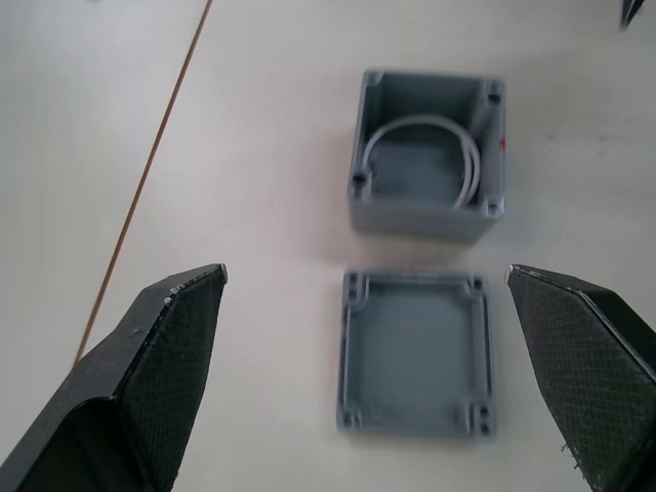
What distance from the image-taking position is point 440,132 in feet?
0.763

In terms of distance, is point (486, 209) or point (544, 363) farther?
point (486, 209)

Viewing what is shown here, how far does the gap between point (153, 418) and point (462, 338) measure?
16.5 cm

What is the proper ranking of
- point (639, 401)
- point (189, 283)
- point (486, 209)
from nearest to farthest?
point (639, 401), point (189, 283), point (486, 209)

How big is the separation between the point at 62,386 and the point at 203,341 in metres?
0.028

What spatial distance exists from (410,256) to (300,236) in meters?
0.061

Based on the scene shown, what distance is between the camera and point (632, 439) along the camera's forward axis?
0.059m

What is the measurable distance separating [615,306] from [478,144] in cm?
16.1

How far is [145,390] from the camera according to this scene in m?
0.061

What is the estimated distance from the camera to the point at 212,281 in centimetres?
9.1

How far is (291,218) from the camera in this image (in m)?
0.233

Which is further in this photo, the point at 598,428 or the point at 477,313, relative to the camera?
the point at 477,313

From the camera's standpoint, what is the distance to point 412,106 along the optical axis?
0.220m

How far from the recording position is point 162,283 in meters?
0.080

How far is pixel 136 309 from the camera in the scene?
0.234ft

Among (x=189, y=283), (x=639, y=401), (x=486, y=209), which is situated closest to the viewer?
(x=639, y=401)

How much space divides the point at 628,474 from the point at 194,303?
7.8cm

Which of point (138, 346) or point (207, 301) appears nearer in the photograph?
point (138, 346)

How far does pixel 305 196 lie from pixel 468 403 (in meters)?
0.137

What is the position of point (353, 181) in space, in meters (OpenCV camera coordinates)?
(0.012, -0.031, 0.199)

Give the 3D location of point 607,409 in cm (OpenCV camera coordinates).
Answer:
(4.5, 2.7, 6.5)

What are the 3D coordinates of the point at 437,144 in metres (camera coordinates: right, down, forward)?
(0.062, -0.057, 0.232)

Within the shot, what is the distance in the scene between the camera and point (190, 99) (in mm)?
266
